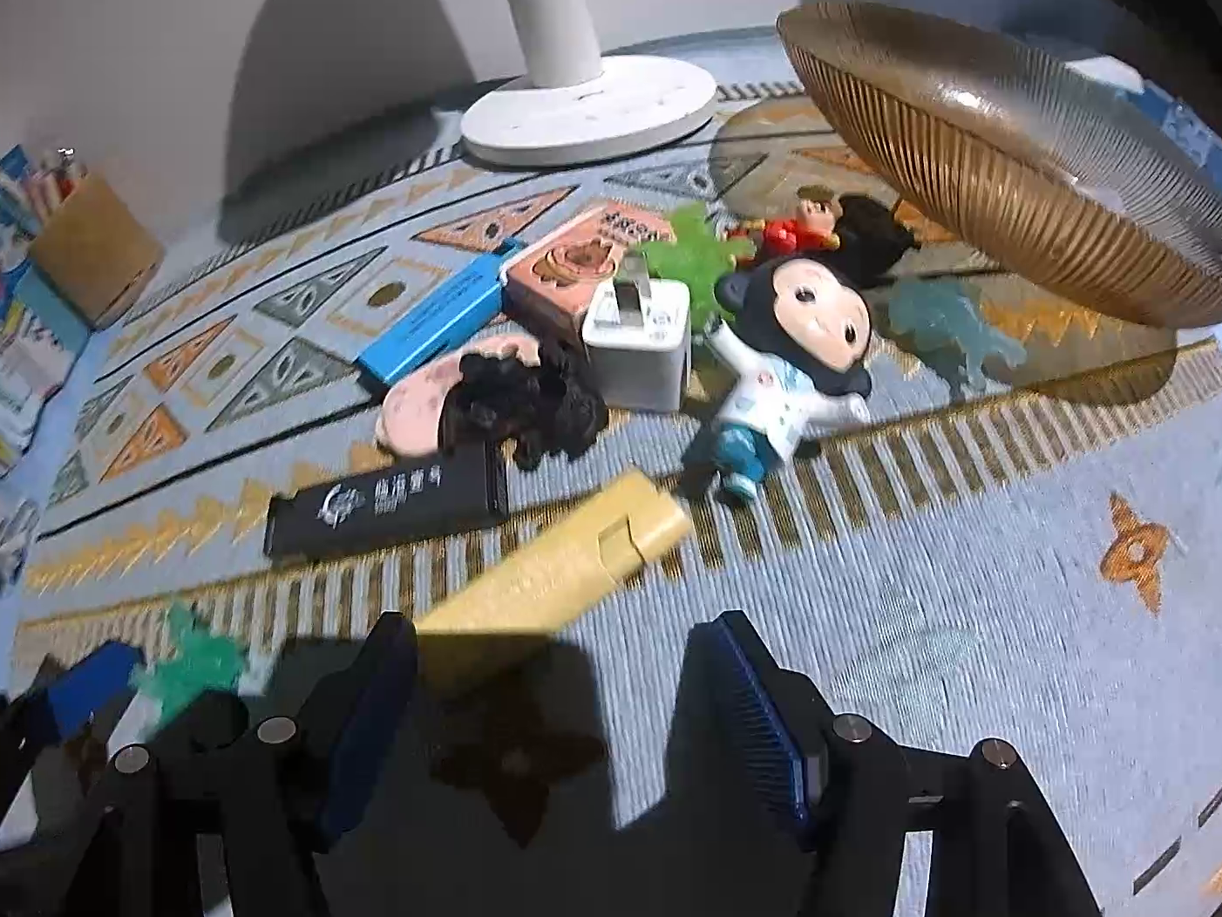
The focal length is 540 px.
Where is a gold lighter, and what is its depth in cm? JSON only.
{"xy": [505, 614], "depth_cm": 12.5}
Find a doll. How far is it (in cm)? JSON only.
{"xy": [796, 338], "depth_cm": 12.0}
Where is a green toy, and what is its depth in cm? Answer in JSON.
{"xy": [699, 256], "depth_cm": 14.8}
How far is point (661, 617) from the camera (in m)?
0.127
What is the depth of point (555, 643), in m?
0.129
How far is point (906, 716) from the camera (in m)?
0.099
